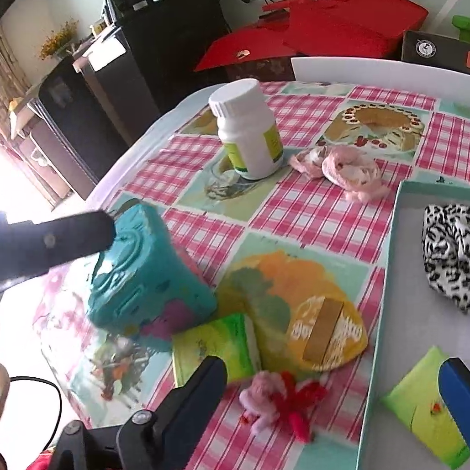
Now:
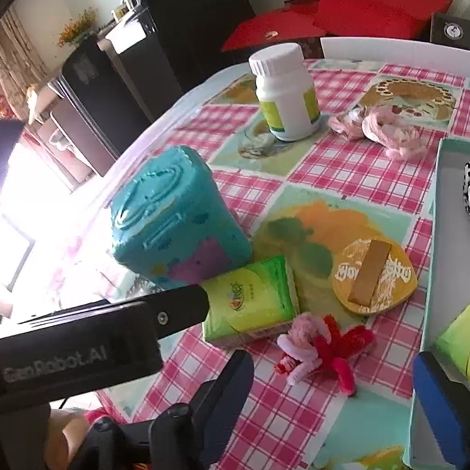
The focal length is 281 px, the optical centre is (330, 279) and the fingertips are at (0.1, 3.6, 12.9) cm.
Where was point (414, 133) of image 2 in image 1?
[376, 171]
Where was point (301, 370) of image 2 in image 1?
[262, 421]
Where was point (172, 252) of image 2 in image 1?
[141, 315]
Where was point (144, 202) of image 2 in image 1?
[110, 270]
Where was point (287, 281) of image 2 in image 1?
[246, 339]
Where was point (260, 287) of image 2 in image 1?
[222, 346]
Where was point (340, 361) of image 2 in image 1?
[296, 414]
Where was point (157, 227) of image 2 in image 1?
[124, 298]
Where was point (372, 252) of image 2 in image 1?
[325, 310]
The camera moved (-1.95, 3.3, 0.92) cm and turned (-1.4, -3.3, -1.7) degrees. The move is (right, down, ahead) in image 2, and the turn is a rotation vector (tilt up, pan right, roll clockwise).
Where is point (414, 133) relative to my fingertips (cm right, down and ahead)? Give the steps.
In image 1: (376, 171)
Lens distortion: too large to triangulate
Depth ≈ 22.2 cm
Right of the camera ≈ 7.7 cm
Down from the camera ≈ -13.3 cm
From the fingertips = (right, down, depth) - fingertips = (7.7, -13.3, 22.2) - (0.1, 3.6, 12.9) = (7.6, -16.9, 9.3) cm
If I closed now, would that point be between the fingertips? no
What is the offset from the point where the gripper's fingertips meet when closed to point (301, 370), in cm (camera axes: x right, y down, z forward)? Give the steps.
In image 1: (262, 421)
Lens distortion: too large to triangulate
Depth ≈ 14.7 cm
Right of the camera ≈ -1.6 cm
Down from the camera ≈ 4.9 cm
From the fingertips = (right, down, depth) - fingertips = (-1.6, 4.9, 14.7) - (0.1, 3.6, 12.9) = (-1.7, 1.3, 1.8) cm
If I closed now, would that point be between the fingertips? maybe
